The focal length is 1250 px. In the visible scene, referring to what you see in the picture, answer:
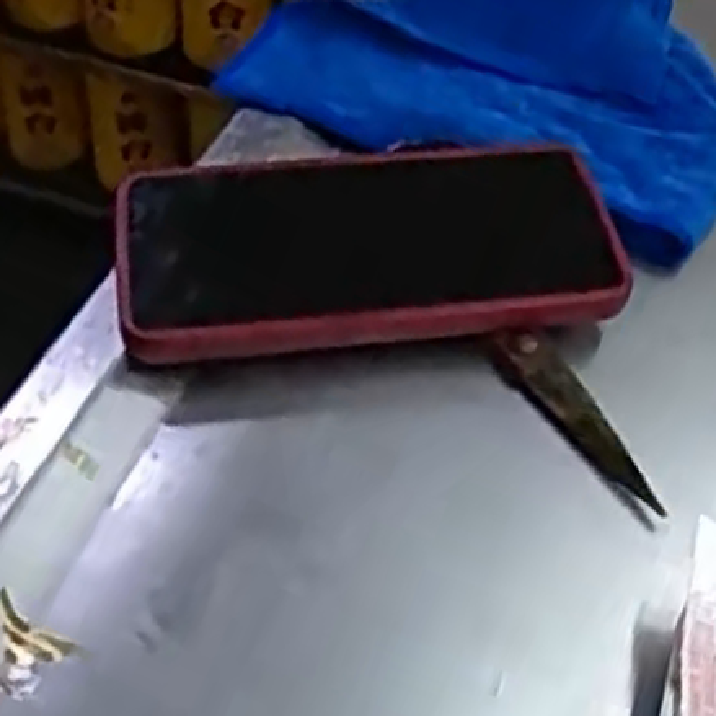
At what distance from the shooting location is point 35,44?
120.5 centimetres

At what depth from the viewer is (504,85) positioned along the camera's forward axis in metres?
0.515

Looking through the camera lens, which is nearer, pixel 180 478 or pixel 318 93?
pixel 180 478

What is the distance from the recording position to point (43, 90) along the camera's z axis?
49.00 inches

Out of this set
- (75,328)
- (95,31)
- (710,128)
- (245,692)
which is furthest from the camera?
(95,31)

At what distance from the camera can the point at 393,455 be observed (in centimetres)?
38.5

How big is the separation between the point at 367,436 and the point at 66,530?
0.304ft

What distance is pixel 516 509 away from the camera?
0.373m

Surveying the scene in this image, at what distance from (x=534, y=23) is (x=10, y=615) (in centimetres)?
32.5

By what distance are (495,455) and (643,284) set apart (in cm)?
78.4

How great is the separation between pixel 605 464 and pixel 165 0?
2.767ft

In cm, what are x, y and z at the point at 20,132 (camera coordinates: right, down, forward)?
(-35.2, -23.6, 131.0)

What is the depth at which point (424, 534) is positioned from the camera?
367 millimetres

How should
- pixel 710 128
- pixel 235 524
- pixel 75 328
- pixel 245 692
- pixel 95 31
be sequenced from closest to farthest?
pixel 245 692
pixel 235 524
pixel 75 328
pixel 710 128
pixel 95 31

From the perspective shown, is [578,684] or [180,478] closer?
[578,684]

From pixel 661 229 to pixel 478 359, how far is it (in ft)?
0.293

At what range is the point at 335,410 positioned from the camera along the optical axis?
0.400m

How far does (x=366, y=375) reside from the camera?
415 millimetres

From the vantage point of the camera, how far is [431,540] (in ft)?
1.201

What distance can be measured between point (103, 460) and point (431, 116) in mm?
201

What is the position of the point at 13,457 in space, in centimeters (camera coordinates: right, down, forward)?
(-9.8, 2.8, 36.8)

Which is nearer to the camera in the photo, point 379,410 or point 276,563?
point 276,563

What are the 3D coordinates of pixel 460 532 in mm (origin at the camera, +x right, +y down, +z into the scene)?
(30, 50, 367)
